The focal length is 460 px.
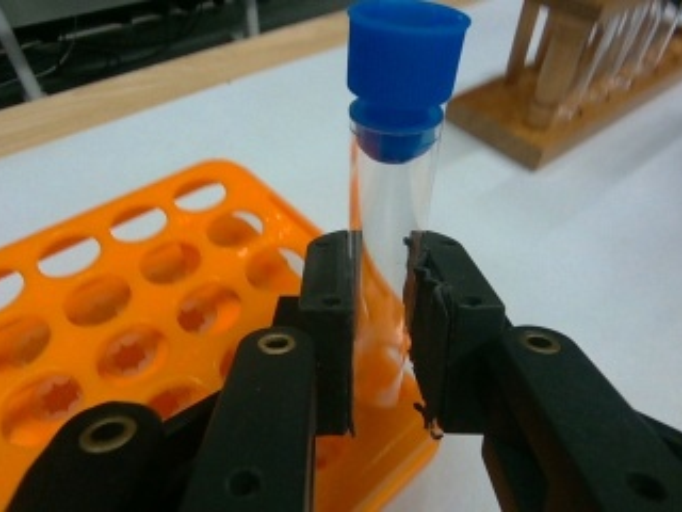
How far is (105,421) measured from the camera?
0.060m

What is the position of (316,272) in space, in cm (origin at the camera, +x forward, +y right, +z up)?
(8.6, -0.5, -0.3)

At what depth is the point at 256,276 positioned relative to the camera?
0.137 meters

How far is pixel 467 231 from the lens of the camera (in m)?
0.220

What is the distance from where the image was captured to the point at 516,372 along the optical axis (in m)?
0.066

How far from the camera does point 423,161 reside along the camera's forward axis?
64 mm

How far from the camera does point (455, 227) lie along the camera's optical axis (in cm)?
22.1

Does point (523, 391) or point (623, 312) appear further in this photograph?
point (623, 312)

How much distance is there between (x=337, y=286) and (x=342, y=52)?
313mm

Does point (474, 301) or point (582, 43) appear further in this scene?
point (582, 43)

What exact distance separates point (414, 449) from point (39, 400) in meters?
0.089

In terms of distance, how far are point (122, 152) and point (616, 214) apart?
26.3 centimetres

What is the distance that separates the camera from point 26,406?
10.8cm

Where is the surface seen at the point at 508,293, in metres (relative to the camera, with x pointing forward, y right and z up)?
(0.195, 0.070, -0.016)

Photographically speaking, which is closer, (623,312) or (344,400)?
(344,400)

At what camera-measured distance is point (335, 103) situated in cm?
29.7

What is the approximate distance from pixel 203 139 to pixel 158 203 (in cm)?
12.2

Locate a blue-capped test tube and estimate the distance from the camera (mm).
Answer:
[395,182], 64 mm
